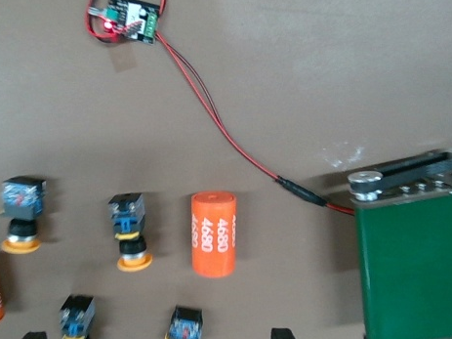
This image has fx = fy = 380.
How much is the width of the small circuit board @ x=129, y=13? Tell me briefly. Width-wise, the small circuit board @ x=129, y=13 comes in at 1.3 inches.
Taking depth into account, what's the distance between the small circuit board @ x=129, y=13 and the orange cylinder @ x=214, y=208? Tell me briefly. Going straight from the small circuit board @ x=129, y=13 to the orange cylinder @ x=214, y=208 covers 7.9 inches.
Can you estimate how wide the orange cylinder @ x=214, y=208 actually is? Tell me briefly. The orange cylinder @ x=214, y=208 is approximately 1.7 inches in width.
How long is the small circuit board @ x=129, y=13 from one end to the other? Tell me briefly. Measured along its longest side, the small circuit board @ x=129, y=13 is about 1.9 inches.
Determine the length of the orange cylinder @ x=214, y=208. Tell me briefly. Tip to tip, the orange cylinder @ x=214, y=208 measures about 3.4 inches.
